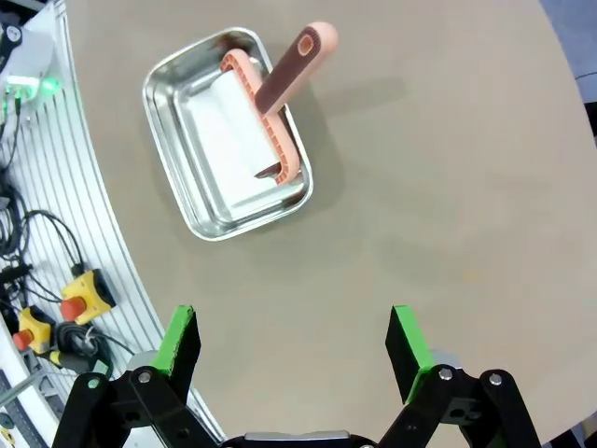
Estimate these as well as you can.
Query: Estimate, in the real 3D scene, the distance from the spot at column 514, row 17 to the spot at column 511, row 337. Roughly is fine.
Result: Best guess: 39 cm.
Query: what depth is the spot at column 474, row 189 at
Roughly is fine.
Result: 33 cm from the camera.
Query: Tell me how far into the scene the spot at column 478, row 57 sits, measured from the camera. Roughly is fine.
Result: About 30 cm.
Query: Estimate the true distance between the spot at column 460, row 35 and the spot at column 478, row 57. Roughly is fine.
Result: It's about 3 cm.
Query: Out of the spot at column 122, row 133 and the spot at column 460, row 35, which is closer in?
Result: The spot at column 460, row 35 is closest.
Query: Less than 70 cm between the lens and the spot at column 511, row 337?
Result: Yes.
